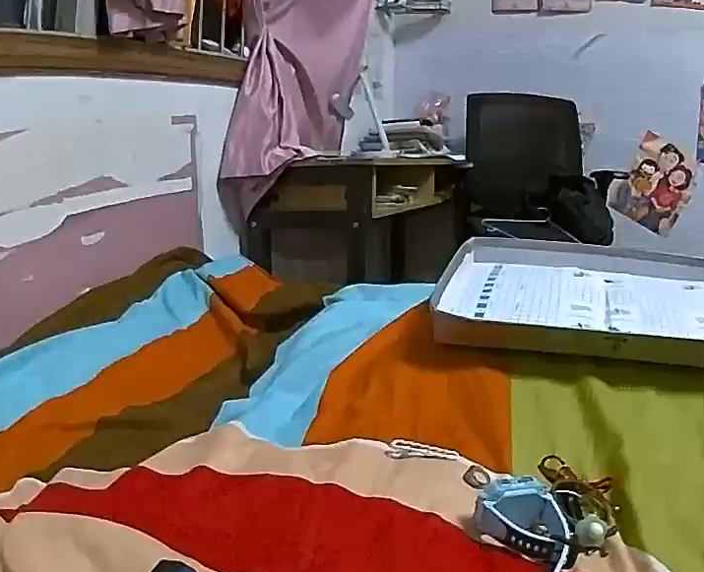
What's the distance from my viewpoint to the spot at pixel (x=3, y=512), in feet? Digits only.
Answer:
1.7
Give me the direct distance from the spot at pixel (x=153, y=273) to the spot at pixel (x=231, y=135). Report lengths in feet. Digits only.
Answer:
1.5
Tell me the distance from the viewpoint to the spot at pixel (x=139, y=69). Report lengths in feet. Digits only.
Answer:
4.0
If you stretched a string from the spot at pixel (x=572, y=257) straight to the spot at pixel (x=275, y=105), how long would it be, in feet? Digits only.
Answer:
3.6
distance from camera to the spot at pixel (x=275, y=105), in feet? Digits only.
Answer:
5.3
